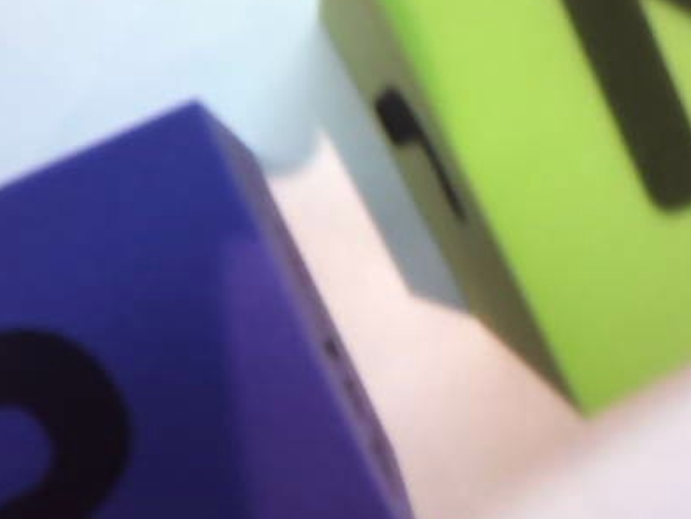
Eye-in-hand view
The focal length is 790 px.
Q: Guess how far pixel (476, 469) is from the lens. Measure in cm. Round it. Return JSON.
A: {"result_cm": 12}
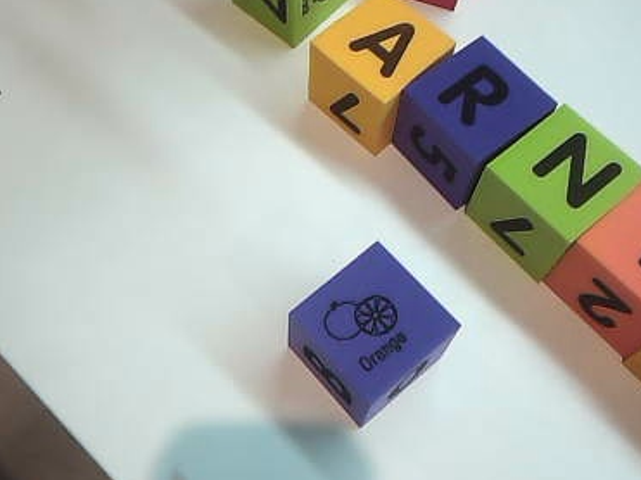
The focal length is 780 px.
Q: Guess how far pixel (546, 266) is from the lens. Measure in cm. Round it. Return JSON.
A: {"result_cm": 37}
